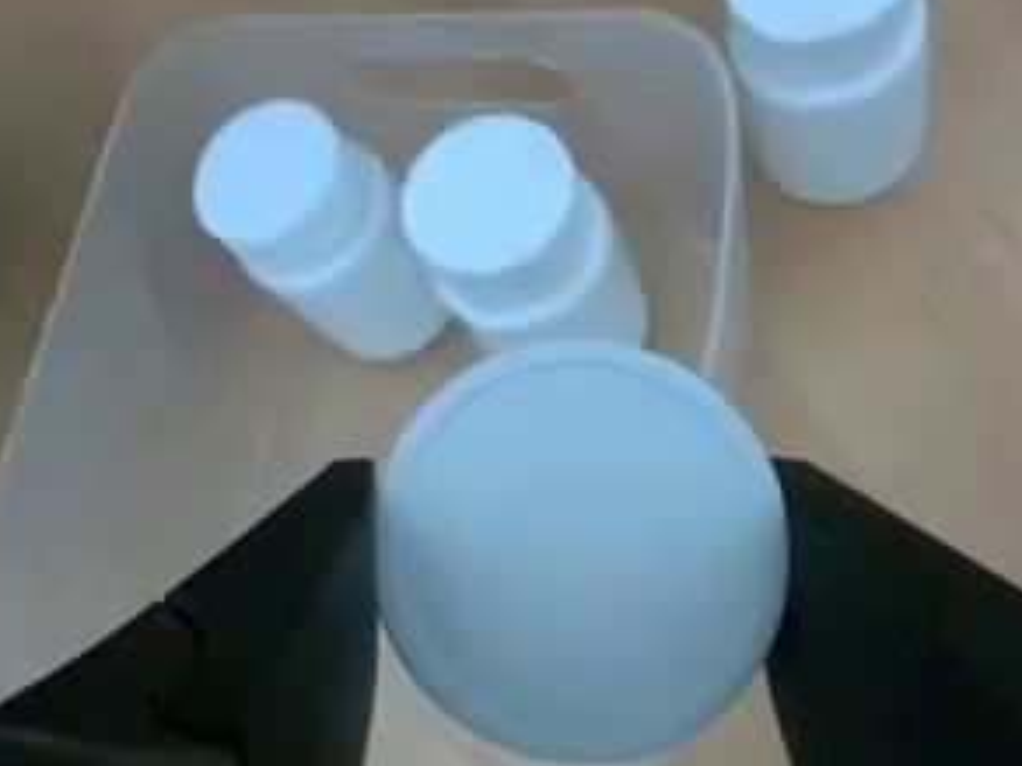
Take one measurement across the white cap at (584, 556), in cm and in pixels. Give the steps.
Physical size ≈ 3.4 cm
Edges: (584, 344), (584, 760)
Size in the image = 760 − 344 = 416 px
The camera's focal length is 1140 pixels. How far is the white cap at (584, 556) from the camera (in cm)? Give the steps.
Distance from the camera = focal length × physical size / size in the image = 1140 × 3.4 / 416 = 9.3 cm
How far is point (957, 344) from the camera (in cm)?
25.0
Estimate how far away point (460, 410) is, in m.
0.098
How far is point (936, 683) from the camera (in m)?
0.070
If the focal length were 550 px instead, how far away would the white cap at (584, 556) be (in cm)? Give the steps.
Distance from the camera = focal length × physical size / size in the image = 550 × 3.4 / 416 = 4.5 cm
